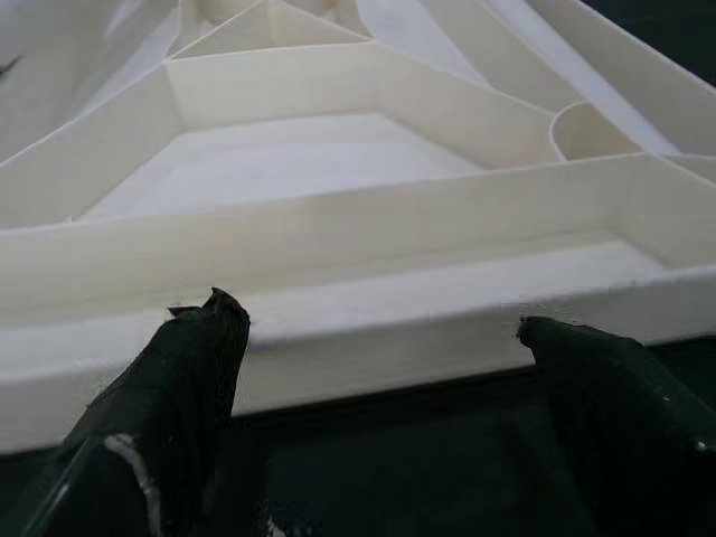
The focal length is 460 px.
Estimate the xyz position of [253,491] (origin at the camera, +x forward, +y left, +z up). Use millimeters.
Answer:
(116, 28, -56)

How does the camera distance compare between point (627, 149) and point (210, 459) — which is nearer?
point (210, 459)

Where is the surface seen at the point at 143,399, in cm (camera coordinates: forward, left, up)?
(6.1, 2.9, -1.7)

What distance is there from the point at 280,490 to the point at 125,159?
6.43 inches

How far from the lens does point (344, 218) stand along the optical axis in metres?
0.146

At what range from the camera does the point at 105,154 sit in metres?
0.196

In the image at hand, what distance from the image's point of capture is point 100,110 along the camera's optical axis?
19.0 cm

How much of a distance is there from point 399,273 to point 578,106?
10.8cm

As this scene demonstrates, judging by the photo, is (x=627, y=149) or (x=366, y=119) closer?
(x=627, y=149)

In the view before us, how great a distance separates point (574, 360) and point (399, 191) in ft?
0.270

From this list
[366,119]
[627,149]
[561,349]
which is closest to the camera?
[561,349]

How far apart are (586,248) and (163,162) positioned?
0.187 m

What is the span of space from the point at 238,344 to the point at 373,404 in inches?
2.04

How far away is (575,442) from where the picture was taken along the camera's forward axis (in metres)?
0.080

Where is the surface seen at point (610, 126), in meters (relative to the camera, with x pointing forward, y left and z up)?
(0.186, -0.101, 0.059)

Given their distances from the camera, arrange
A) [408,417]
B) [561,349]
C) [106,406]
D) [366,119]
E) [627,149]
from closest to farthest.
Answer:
1. [106,406]
2. [561,349]
3. [408,417]
4. [627,149]
5. [366,119]

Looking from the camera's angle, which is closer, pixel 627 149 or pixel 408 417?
pixel 408 417

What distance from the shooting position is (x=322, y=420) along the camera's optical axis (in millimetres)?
127

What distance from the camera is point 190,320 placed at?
0.081 metres

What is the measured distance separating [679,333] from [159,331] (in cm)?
13.6

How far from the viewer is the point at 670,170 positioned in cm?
15.5

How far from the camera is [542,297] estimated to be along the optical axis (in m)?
0.105

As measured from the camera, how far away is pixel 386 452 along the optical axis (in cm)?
12.2
